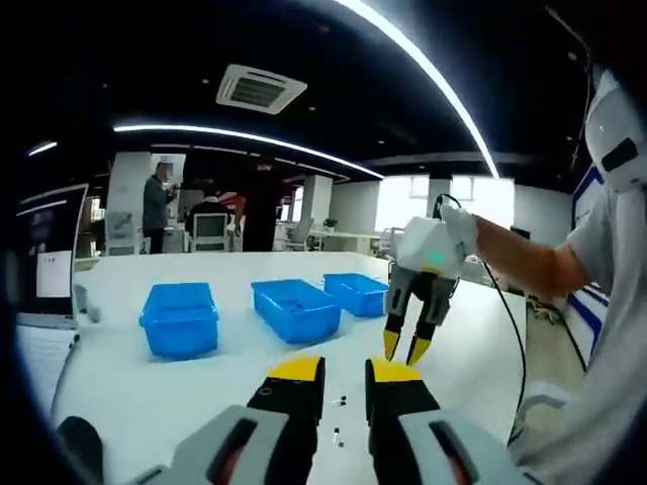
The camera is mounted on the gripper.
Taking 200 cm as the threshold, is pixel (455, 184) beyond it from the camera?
yes

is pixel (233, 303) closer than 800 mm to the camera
yes

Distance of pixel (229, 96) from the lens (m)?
Looks like 1.715 m.

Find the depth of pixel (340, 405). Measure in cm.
It's about 19.5 cm away.

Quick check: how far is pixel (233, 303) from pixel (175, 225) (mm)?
Roughly 3525 mm in a straight line.

